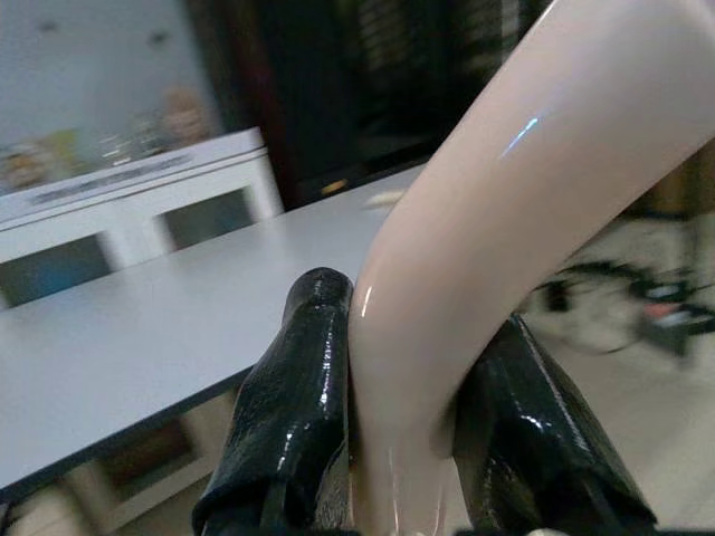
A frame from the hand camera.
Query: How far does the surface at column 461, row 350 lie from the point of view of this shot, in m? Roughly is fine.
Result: Approximately 0.06 m
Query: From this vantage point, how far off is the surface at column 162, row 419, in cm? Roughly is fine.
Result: Approximately 48 cm
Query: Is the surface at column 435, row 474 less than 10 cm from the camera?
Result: Yes
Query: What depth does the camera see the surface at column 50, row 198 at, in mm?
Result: Approximately 972 mm
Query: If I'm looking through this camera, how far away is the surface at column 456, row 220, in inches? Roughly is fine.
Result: Approximately 2 in
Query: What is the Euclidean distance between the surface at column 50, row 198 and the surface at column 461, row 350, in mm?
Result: Approximately 1144 mm
